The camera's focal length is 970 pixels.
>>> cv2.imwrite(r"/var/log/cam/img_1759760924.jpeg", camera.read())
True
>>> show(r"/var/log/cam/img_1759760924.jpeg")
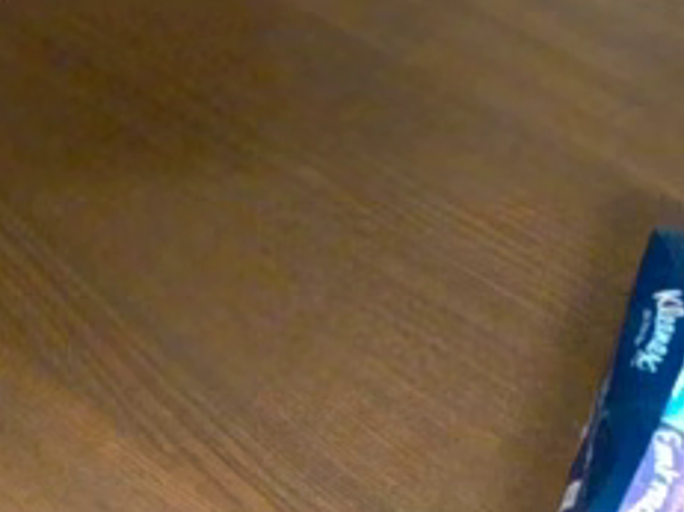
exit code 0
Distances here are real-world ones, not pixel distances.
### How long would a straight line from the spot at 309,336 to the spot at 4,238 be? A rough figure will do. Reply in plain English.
Measured in 3D, the distance from the spot at 309,336 to the spot at 4,238 is 19 cm.

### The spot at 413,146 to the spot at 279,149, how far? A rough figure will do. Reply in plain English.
The distance separating the spot at 413,146 and the spot at 279,149 is roughly 8 cm.

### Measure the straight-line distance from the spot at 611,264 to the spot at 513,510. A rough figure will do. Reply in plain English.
Measured in 3D, the distance from the spot at 611,264 to the spot at 513,510 is 15 cm.

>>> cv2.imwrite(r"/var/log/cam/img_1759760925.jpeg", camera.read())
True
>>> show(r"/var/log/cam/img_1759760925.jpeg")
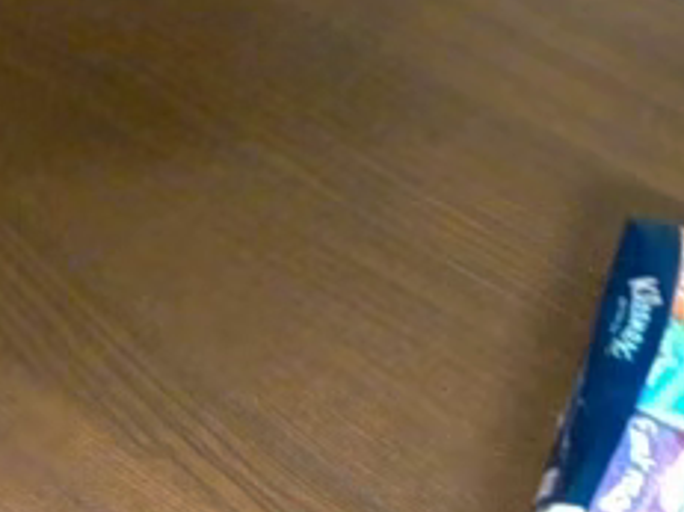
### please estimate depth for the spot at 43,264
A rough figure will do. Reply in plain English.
The spot at 43,264 is at a depth of 54 cm.

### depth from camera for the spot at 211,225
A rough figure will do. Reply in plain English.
In camera coordinates, the spot at 211,225 has a depth of 54 cm.

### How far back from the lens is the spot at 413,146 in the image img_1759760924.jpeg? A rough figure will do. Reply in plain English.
Relative to the camera, the spot at 413,146 in the image img_1759760924.jpeg sits at a depth of 56 cm.

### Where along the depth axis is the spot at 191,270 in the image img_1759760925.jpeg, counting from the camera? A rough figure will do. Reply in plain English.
The estimated depth of the spot at 191,270 in the image img_1759760925.jpeg from the camera is 53 cm.

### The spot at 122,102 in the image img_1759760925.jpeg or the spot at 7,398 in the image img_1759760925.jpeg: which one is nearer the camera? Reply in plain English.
Of the spot at 122,102 in the image img_1759760925.jpeg and the spot at 7,398 in the image img_1759760925.jpeg, the camera is closer to the spot at 7,398 in the image img_1759760925.jpeg.

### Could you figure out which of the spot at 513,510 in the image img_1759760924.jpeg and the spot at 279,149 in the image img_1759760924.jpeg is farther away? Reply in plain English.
Between the spot at 513,510 in the image img_1759760924.jpeg and the spot at 279,149 in the image img_1759760924.jpeg, the one lying at greater depth is the spot at 279,149 in the image img_1759760924.jpeg.

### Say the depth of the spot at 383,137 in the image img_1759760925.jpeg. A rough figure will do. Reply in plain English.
In camera coordinates, the spot at 383,137 in the image img_1759760925.jpeg has a depth of 56 cm.

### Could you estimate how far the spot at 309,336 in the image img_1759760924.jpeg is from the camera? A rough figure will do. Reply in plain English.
The camera sees the spot at 309,336 in the image img_1759760924.jpeg at a depth of 50 cm.

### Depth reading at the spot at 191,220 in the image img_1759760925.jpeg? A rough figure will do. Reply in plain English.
The distance between the camera and the spot at 191,220 in the image img_1759760925.jpeg comes out to 54 cm.

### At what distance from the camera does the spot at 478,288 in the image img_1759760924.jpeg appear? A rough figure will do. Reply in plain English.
Looking through the camera, the spot at 478,288 in the image img_1759760924.jpeg is about 51 cm away.

